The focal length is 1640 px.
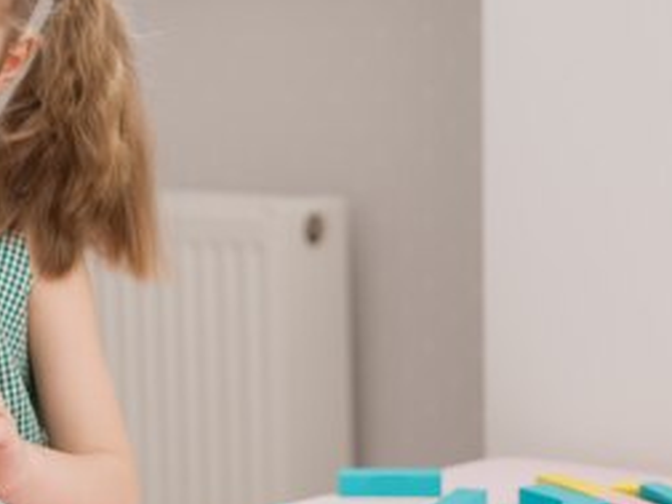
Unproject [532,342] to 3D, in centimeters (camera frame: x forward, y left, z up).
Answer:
(140, -17, -8)

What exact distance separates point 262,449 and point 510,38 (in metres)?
0.62

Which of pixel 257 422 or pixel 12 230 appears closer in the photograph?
pixel 12 230

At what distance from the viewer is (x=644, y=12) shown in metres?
1.30

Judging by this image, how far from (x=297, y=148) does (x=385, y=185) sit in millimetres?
145

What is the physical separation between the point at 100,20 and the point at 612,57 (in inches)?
16.1

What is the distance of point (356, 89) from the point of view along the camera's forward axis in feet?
5.98

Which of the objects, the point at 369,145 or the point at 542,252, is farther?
the point at 369,145

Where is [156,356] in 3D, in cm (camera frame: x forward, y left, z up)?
(192, 21, -12)

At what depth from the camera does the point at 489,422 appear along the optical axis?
1.44 metres

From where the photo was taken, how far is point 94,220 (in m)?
1.24

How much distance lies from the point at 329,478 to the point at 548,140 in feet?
1.87

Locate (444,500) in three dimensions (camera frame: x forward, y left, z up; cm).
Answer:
(112, -7, -17)

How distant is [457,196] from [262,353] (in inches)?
10.8

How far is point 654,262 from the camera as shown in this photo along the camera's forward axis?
1.32m

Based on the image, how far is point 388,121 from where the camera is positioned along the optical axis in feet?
5.89

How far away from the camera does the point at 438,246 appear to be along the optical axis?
5.75 feet

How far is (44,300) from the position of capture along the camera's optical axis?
1.20m

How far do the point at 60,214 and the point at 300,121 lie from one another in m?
0.70

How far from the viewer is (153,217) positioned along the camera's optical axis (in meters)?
1.28
